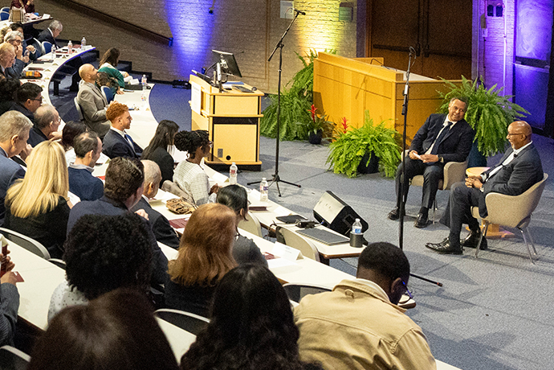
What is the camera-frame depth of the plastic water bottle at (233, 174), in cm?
1102.7
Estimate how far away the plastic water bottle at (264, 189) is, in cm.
981.1
